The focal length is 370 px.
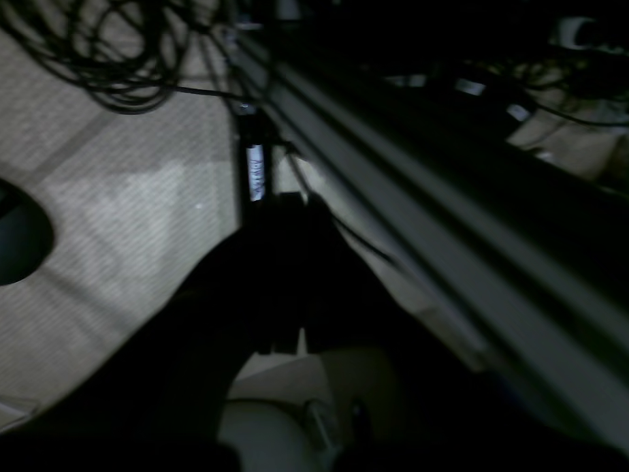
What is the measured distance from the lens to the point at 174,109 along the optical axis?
2.238 feet

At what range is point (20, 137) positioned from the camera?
62.3 cm

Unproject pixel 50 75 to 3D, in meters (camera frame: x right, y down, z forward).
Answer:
(-0.443, -0.268, 0.592)

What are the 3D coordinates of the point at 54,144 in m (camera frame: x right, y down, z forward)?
(-0.476, -0.167, 0.648)

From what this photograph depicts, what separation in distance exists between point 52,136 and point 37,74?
105 millimetres

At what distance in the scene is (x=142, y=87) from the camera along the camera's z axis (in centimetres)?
65.1

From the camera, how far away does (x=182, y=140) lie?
0.72 metres

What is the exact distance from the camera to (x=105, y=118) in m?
0.65

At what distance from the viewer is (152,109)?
671 mm

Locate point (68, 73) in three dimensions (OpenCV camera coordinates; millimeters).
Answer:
(-416, -273, 599)

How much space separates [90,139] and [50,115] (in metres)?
0.07

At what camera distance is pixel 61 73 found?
59.4 centimetres

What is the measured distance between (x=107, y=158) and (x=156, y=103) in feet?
0.47

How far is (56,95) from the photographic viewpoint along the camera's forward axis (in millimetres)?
608

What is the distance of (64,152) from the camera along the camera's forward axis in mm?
660
